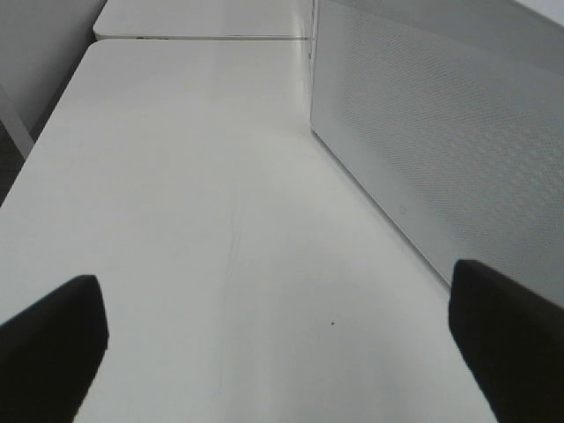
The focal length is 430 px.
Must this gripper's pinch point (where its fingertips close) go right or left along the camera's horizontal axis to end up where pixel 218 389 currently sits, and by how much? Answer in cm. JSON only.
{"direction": "left", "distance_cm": 4.8}

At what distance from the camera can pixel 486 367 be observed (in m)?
0.106

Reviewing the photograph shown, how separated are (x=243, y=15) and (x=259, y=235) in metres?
0.461

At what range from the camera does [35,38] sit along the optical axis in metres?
0.592

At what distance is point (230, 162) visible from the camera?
0.506m

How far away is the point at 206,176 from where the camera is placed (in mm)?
492

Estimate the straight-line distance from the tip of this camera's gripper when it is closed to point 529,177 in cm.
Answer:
22.5

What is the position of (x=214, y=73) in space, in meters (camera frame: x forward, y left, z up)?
(0.628, 0.095, 0.171)

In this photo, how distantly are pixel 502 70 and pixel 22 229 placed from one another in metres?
0.450

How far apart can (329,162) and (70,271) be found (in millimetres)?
290

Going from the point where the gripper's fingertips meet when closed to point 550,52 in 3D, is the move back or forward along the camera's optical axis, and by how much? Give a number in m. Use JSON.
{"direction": "forward", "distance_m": 0.116}

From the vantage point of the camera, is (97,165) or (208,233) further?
(97,165)

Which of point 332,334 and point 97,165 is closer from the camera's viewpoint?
point 332,334

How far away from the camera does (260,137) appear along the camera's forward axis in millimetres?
536

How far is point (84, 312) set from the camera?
0.108 meters

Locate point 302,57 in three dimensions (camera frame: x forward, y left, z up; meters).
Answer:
(0.653, -0.033, 0.201)

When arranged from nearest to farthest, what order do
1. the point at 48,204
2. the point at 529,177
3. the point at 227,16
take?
the point at 529,177 → the point at 48,204 → the point at 227,16

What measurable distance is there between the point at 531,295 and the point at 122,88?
602mm

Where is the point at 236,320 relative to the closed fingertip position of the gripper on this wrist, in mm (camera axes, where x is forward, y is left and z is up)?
(254, 38, -79)

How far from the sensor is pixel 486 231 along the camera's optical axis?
326 millimetres

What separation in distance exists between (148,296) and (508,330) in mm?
346

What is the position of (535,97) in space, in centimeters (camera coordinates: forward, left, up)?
(25.4, -14.7, 5.5)

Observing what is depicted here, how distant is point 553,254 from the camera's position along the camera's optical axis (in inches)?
11.01

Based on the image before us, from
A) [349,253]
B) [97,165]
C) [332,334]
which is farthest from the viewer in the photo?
[97,165]

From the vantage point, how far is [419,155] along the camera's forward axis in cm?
36.6

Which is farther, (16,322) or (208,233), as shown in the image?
(208,233)

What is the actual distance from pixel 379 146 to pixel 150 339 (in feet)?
0.877
